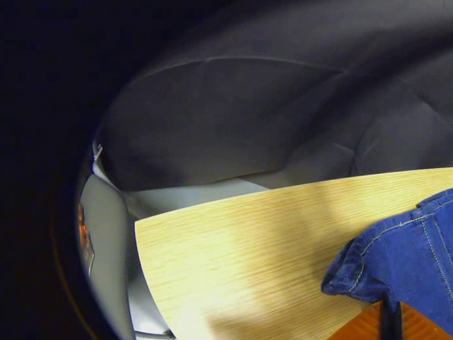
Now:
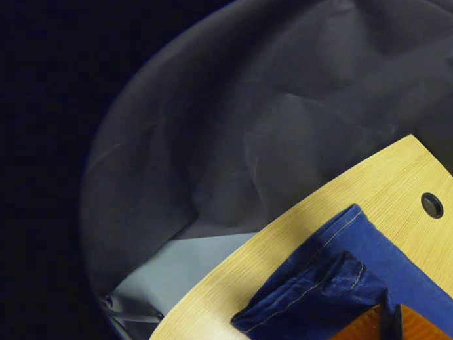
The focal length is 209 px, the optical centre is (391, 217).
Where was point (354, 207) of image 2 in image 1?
out of view
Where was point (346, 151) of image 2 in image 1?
[445, 162]
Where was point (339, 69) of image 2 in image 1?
out of view
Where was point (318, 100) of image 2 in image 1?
[443, 117]
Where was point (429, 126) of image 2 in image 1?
out of view
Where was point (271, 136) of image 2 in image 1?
[393, 129]
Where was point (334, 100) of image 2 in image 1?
out of view
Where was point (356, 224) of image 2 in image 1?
out of view
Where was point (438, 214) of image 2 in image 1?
out of view
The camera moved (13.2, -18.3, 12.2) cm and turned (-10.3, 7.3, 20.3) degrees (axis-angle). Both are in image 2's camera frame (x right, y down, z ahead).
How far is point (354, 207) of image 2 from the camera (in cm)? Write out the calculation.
Match in image 1: out of view, so can't triangulate
Estimated depth ≈ 31.2 cm
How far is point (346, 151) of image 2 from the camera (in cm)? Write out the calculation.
Match in image 1: (445, 162)
Lens distortion: too large to triangulate
Estimated depth ≈ 60.0 cm
